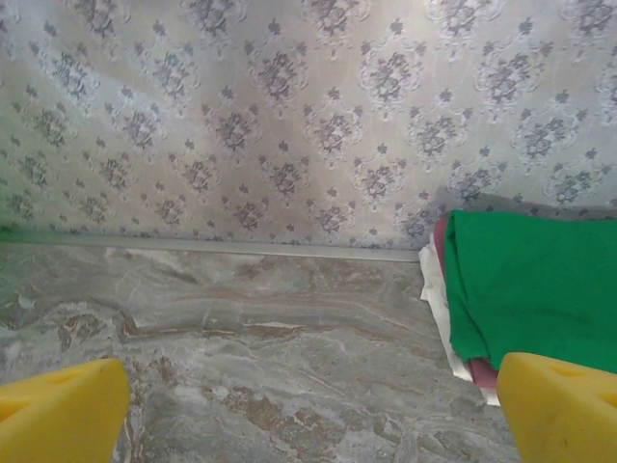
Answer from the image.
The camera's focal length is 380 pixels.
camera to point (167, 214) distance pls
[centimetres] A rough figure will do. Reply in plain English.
It's 54 centimetres away.

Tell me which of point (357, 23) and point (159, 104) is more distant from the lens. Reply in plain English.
It would be point (159, 104).

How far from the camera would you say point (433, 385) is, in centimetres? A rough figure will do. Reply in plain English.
I'd say 38 centimetres.

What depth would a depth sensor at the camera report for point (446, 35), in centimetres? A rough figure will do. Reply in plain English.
Close to 35 centimetres.

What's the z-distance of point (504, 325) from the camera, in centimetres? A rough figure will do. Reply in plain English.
Roughly 35 centimetres.

